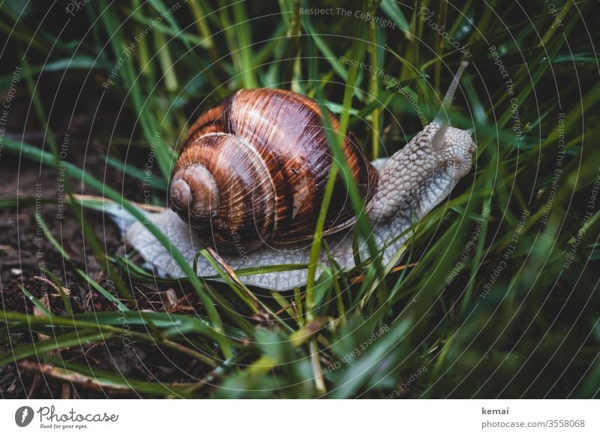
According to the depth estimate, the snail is 5.2in from the camera.
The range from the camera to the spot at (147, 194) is 6.2in.
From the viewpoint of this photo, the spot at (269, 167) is 5.2in away.
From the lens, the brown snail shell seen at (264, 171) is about 5.2in away.
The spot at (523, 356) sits 4.3in from the camera.
